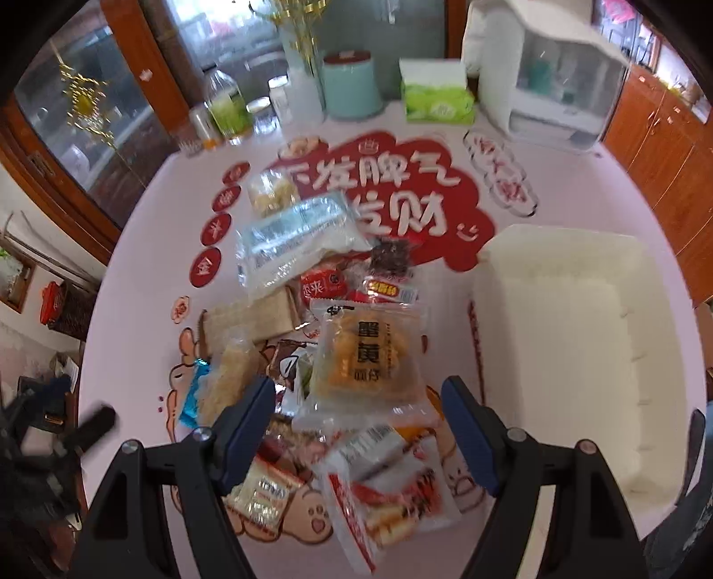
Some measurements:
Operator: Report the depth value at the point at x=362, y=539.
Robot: 148 millimetres
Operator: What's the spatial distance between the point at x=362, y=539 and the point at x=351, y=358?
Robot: 145 millimetres
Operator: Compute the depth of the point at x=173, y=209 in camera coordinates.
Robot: 404 millimetres
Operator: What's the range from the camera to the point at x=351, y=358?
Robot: 203 millimetres
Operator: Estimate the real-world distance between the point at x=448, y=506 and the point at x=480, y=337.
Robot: 165 millimetres
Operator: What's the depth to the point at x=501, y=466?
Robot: 64 millimetres
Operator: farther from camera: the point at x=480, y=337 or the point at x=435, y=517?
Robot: the point at x=480, y=337
